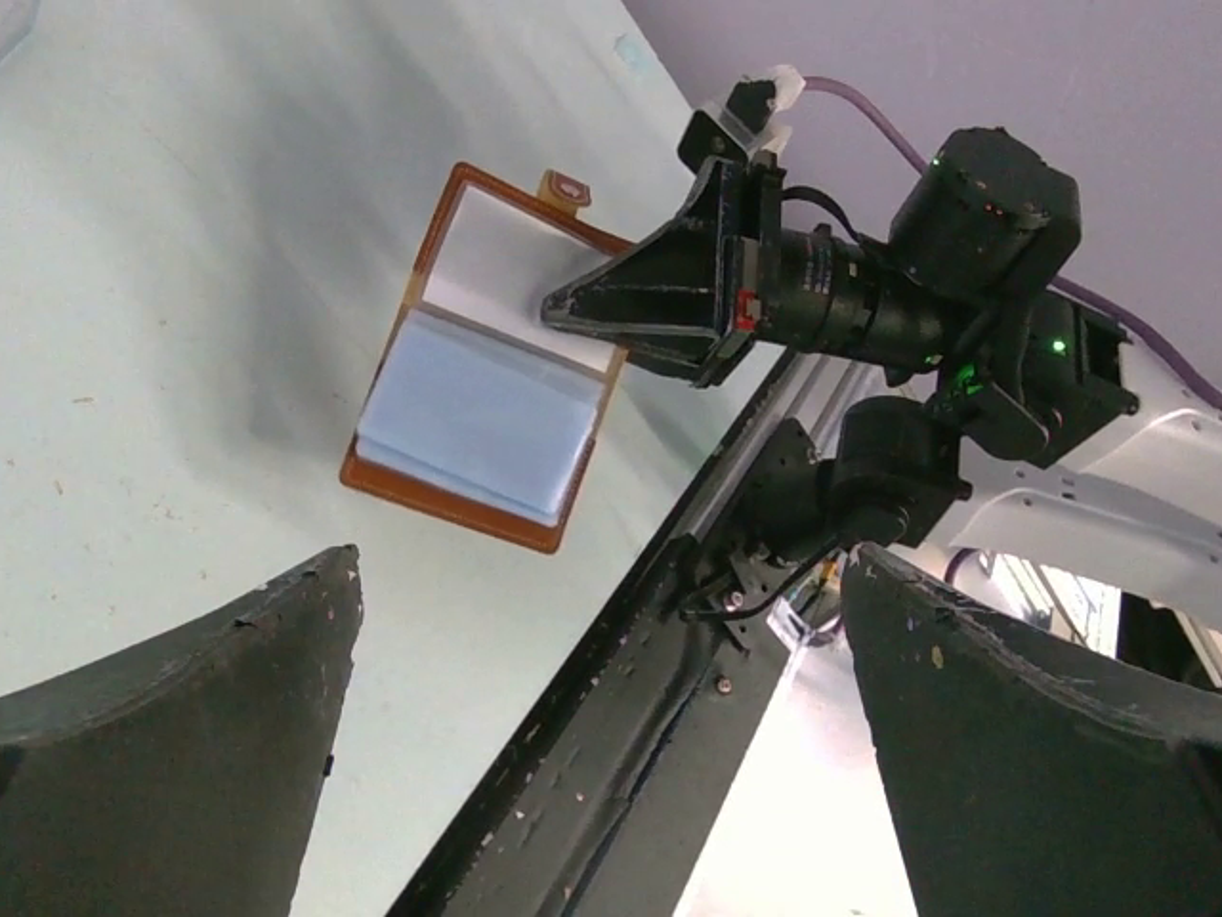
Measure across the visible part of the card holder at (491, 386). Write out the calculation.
True span ≈ 16.3 cm
Opposite edges: (445, 519), (565, 178)
Span in pixels = √((565 − 445)² + (519 − 178)²) = 361 px
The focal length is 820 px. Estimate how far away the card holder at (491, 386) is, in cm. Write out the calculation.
Depth = focal length × true span ÷ span in pixels = 820 × 16.3 ÷ 361 = 37.0 cm
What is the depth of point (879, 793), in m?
0.601
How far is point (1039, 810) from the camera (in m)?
0.081
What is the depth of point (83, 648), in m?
0.304
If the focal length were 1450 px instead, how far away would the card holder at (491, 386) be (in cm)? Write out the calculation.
Depth = focal length × true span ÷ span in pixels = 1450 × 16.3 ÷ 361 = 65.5 cm
